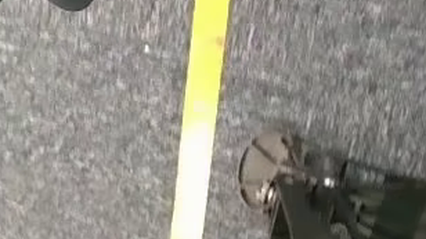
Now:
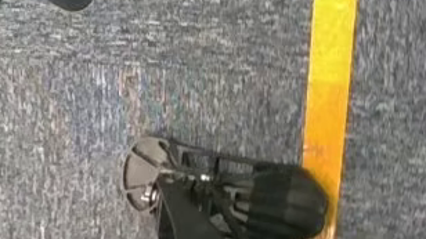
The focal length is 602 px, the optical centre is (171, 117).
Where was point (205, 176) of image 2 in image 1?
[329, 180]
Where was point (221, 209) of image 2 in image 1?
[345, 220]
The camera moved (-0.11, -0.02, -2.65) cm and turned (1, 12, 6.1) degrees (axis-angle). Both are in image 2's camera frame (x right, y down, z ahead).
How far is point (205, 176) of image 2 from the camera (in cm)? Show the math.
In image 1: (329, 180)
Lens distortion: small
Without the rotation = (329, 180) rotated by (-1, -12, -6.1) degrees = (206, 178)
Disparity in y = 178 - 176 = 2 px, too small to triangulate
Depth: about 44.9 cm
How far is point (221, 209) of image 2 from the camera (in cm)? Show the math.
In image 1: (345, 220)
Lens distortion: small
Without the rotation = (345, 220) rotated by (-1, -12, -6.1) degrees = (225, 215)
Disparity in y = 215 - 209 = 6 px, too small to triangulate
Depth: about 44.4 cm
